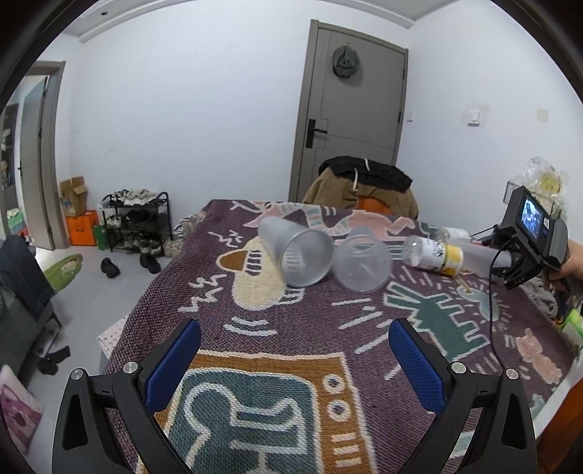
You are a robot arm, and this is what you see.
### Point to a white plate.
No white plate in view.

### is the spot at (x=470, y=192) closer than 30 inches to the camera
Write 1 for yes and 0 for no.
0

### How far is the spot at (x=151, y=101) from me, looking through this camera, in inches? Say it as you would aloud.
Forty-eight inches.

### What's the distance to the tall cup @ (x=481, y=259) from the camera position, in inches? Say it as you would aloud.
Fifteen inches.

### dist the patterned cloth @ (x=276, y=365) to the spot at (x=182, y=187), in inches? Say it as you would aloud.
Seventy-one inches.

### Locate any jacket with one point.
(x=361, y=186)

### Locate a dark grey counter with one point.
Not visible.

